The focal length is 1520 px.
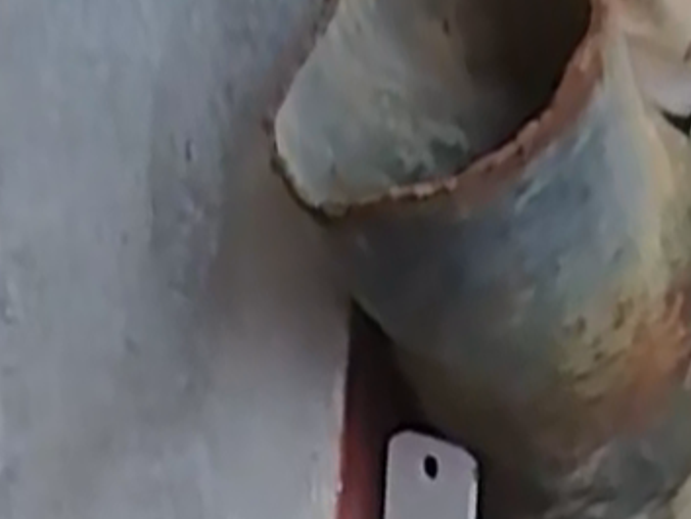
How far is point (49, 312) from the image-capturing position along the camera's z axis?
56.0cm

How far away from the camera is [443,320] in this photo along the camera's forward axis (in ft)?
1.480

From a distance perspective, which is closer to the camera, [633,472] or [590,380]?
[590,380]

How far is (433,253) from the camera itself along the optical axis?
16.46 inches

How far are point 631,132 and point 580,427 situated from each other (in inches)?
4.79

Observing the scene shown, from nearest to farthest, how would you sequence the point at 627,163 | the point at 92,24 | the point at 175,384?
the point at 627,163
the point at 92,24
the point at 175,384

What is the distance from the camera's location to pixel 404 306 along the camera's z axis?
1.441 feet

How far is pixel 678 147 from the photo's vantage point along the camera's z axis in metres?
0.506

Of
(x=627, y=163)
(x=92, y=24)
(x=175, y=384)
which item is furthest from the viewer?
(x=175, y=384)

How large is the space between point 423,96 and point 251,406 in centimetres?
14.4

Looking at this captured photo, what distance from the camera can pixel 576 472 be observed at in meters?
0.558

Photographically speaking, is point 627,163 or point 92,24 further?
point 92,24

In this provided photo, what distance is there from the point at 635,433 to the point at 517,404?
0.220ft

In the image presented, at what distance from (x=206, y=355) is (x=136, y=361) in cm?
2.8

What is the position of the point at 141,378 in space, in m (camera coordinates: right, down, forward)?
(-0.074, 0.044, 0.552)

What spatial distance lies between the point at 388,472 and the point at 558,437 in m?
0.075

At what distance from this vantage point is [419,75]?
1.611 ft

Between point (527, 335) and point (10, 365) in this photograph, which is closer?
point (527, 335)

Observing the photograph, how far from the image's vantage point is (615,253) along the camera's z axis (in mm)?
465

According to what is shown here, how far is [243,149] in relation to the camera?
538 millimetres

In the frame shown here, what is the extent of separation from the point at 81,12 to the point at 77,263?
0.322 feet

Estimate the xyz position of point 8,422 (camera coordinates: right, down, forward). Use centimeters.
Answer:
(-13.1, 6.4, 58.7)

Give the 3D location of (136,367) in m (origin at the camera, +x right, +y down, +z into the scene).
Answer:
(-0.076, 0.039, 0.547)
